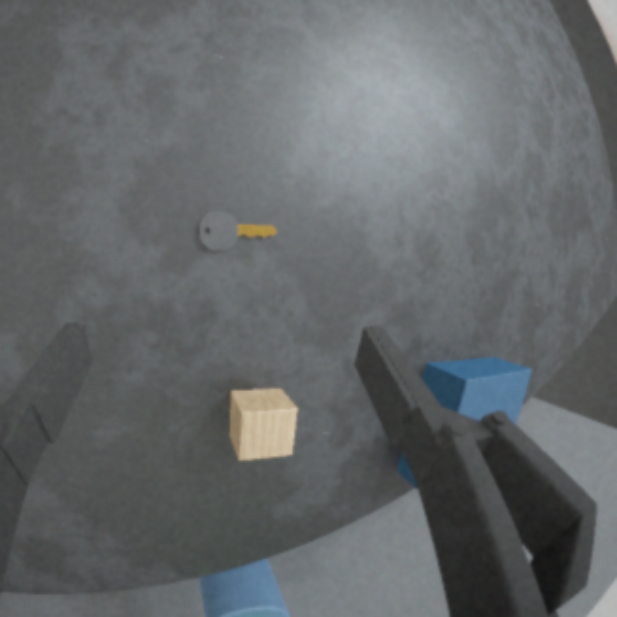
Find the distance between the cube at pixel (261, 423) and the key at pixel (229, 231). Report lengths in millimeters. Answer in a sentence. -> The cube at pixel (261, 423) and the key at pixel (229, 231) sit about 121 millimetres from each other.
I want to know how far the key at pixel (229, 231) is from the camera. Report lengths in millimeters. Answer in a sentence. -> The camera sees the key at pixel (229, 231) at a depth of 208 millimetres.
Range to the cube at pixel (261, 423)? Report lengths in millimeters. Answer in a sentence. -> The cube at pixel (261, 423) is at a depth of 204 millimetres.
